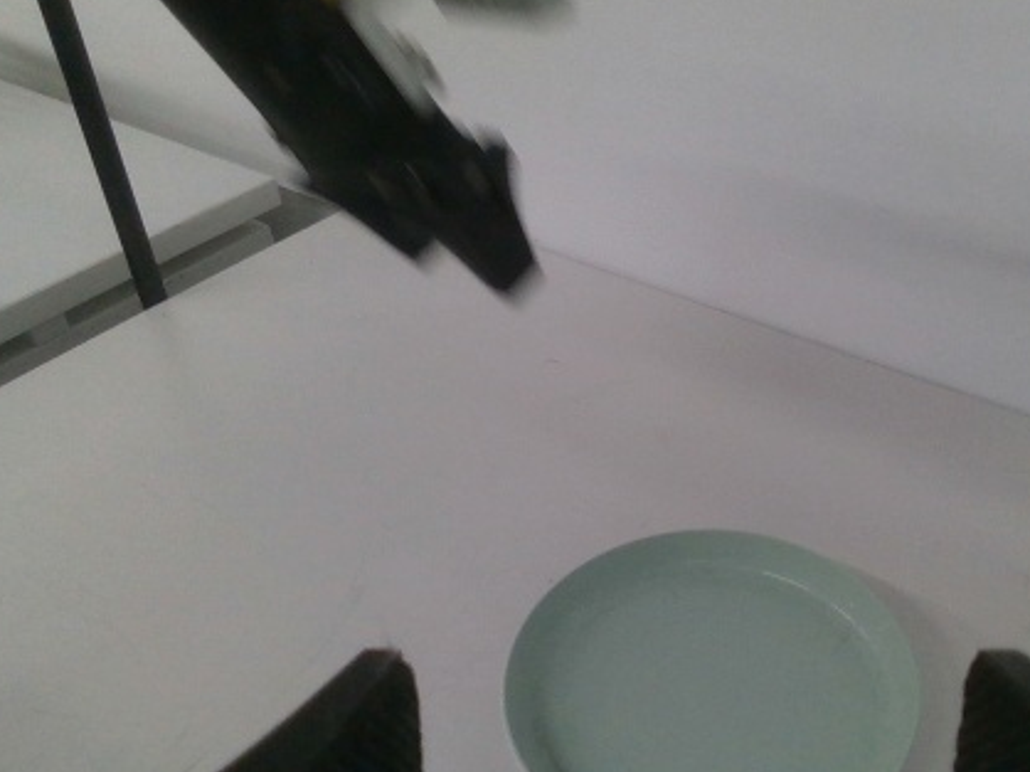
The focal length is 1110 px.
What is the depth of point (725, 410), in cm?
68.5
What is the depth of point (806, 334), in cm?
75.9
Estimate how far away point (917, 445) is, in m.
0.649
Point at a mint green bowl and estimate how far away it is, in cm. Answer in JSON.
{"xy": [713, 672], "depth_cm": 52.9}
